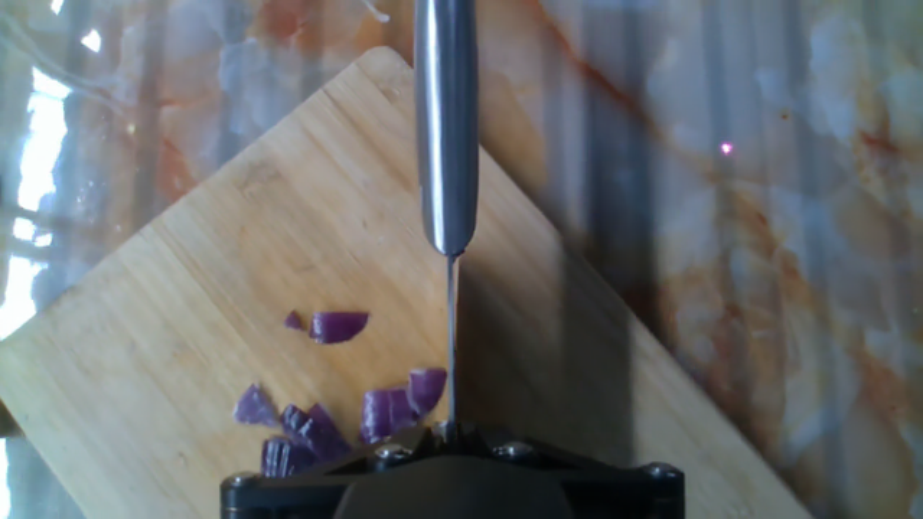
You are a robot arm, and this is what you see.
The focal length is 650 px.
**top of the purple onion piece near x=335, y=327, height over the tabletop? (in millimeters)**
Its top is 19 millimetres up.

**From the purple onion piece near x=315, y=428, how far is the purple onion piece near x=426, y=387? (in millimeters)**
That's roughly 50 millimetres.

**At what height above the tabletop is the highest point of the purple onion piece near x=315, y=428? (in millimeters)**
Its top is 22 millimetres up.

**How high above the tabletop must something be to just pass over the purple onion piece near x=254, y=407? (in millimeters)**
Its top is 19 millimetres up.

